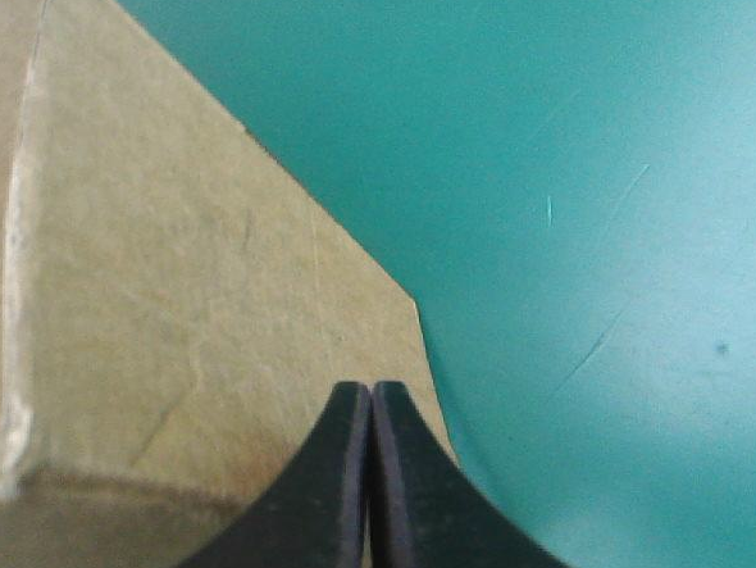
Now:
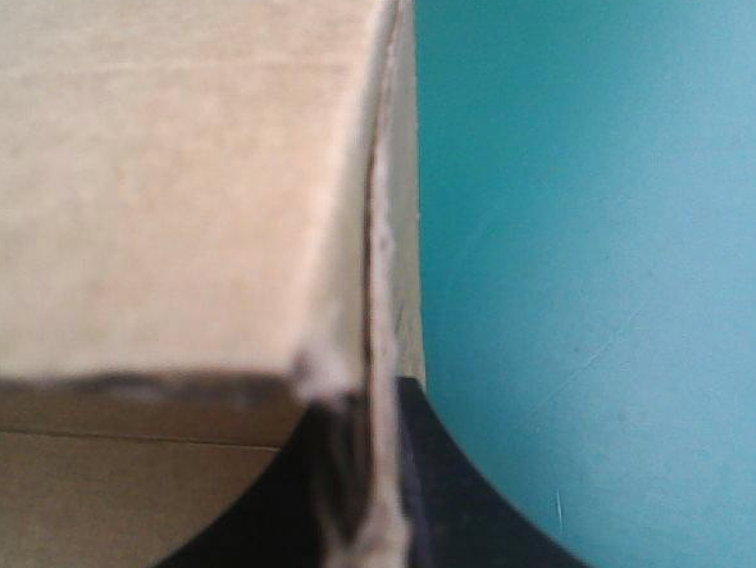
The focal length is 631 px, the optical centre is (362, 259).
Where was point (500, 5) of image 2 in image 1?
out of view
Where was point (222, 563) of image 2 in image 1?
on the gripper
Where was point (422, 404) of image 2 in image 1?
on the gripper
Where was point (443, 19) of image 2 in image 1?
out of view
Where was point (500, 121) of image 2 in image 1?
out of view
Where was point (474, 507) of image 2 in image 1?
on the gripper
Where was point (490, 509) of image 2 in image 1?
on the gripper
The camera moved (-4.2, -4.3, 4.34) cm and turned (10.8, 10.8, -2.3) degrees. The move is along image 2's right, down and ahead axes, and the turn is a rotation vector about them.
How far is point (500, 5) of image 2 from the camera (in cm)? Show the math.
Same point in image 1: out of view, so can't triangulate
Depth ~ 30.6 cm
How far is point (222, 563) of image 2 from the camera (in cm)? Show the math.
Same point in image 1: it moves with the camera, so can't triangulate
Depth ~ 6.4 cm
